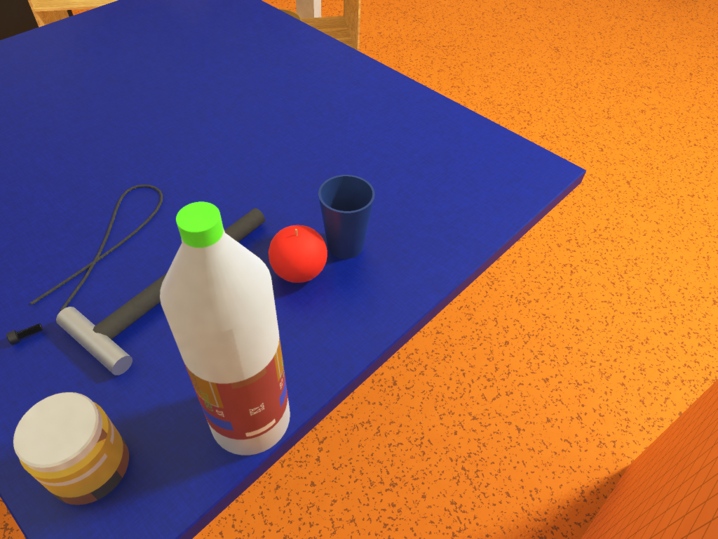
Which is at less depth: the cup at [346, 224] or point [586, 166]? Answer in a sentence.

Weighing the cup at [346, 224] against point [586, 166] for camera distance, the nearer is the cup at [346, 224].

Give me the range from the camera to the bolt at [26, 332]. (Unit: m) Answer in a sentence.

Measured from the camera, the bolt at [26, 332] is 0.681 m away.

how far is the cup at [346, 224] from the bolt at [26, 332] in real life
(Unit: m) Answer in a sentence.

Taking depth into account, the bolt at [26, 332] and the cup at [346, 224] are 0.408 m apart.

the bottle at [227, 333] further than 0.2 m from cam

Yes.

Find the depth of point [231, 410]. (Unit: m) Tell me briefly.

Point [231, 410] appears at a camera distance of 0.521 m.

am i right that point [275, 460] is further from camera than point [658, 188]

No.

whether point [51, 442] is farther from the viewer than point [645, 49]

No.

What is the distance between the camera and point [629, 203]? (Unit: m) Answer in a sentence.

Seen from the camera, point [629, 203] lies at a depth of 1.842 m.

